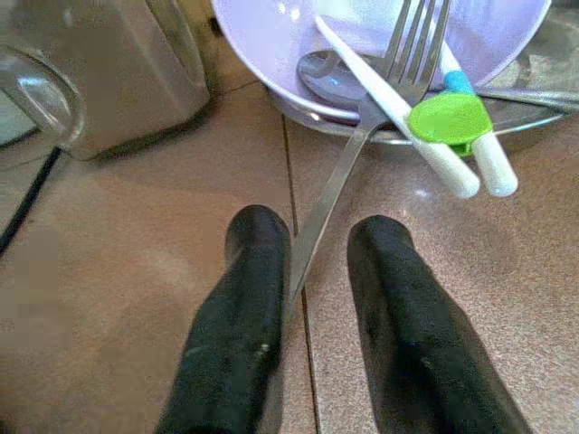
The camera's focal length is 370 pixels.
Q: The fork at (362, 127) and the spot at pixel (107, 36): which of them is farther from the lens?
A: It's the spot at pixel (107, 36).
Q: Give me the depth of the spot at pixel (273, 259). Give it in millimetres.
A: Maybe 77 mm.
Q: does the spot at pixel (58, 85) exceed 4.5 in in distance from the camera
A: Yes
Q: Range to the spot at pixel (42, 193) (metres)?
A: Depth: 0.260 m.
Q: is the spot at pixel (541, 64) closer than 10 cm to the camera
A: No
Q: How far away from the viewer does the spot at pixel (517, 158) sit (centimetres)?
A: It's 15.0 cm away.
